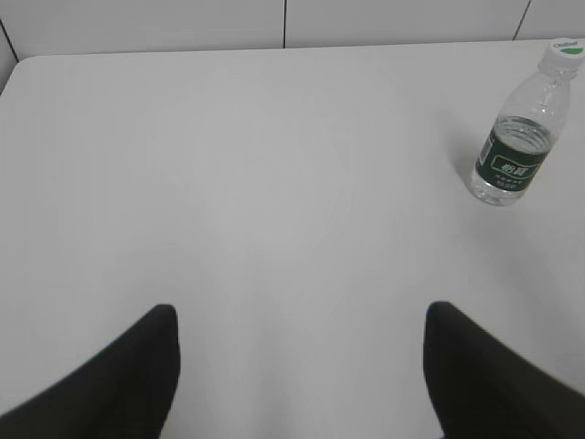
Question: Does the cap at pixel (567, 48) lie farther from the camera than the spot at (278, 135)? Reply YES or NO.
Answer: NO

